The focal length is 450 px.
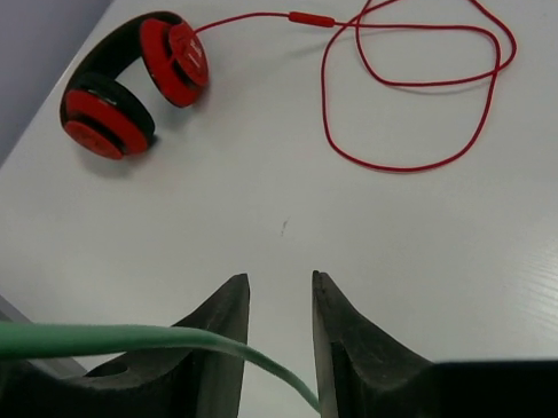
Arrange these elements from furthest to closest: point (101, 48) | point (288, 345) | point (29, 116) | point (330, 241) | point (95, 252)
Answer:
point (29, 116)
point (101, 48)
point (95, 252)
point (330, 241)
point (288, 345)

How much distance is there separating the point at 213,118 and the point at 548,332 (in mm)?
346

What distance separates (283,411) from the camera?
30.8cm

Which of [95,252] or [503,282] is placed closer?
[503,282]

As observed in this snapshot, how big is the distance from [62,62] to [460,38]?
574 mm

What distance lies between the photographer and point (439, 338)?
0.932 ft

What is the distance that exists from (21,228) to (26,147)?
125 mm

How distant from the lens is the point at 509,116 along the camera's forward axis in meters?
0.328

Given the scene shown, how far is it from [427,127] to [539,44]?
104 mm

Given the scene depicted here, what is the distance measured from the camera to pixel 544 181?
0.975 ft

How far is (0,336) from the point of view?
0.059m

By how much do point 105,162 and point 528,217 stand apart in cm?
42.1

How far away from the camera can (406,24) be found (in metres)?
0.403

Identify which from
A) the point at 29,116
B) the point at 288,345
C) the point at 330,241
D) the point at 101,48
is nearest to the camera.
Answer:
the point at 288,345

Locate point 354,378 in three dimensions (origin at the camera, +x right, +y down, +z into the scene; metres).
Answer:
(0.011, 0.025, 0.066)

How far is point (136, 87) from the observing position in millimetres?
543

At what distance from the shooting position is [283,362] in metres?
0.323

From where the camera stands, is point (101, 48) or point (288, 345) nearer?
point (288, 345)

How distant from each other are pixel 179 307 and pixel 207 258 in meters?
0.048

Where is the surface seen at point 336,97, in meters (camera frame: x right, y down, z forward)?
(0.051, -0.099, 0.406)

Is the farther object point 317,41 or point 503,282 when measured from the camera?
point 317,41

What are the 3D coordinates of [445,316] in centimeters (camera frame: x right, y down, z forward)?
(10.8, 7.0, 28.8)

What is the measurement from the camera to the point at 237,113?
1.479 feet
